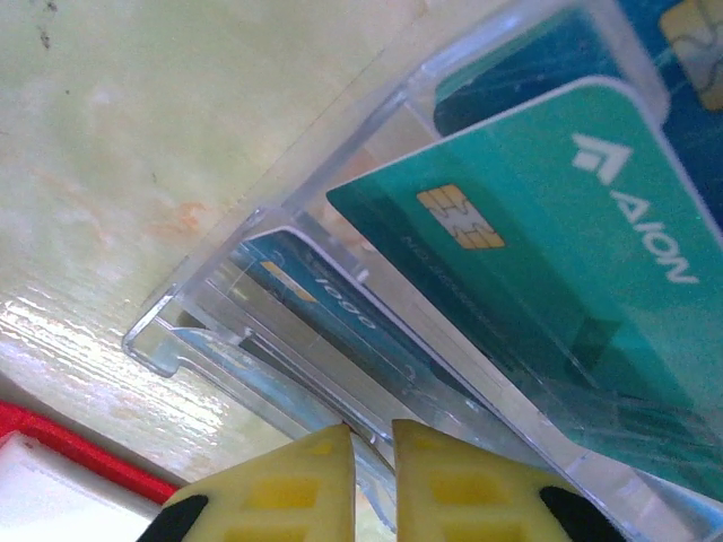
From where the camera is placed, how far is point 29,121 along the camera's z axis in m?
0.104

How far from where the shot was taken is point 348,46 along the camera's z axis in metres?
0.114

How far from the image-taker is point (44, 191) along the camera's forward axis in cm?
10.9

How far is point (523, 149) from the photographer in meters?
0.043

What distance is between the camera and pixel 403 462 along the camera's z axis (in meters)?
0.072

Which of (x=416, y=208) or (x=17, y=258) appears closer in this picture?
(x=416, y=208)

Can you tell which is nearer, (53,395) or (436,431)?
(436,431)

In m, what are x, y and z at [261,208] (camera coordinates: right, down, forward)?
(-0.028, -0.017, 0.120)

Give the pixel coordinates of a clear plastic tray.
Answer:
(186,328)

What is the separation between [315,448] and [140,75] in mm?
96

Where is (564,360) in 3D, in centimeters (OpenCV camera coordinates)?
(3.3, 1.5, 7.2)

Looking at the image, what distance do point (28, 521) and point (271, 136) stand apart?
130 mm

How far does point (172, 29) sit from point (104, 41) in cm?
1.6

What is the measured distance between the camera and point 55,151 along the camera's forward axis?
0.350 ft

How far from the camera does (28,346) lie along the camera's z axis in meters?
0.118

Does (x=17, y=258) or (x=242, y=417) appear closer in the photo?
(x=17, y=258)

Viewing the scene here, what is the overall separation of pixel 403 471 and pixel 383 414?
63mm

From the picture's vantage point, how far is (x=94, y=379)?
12.5cm
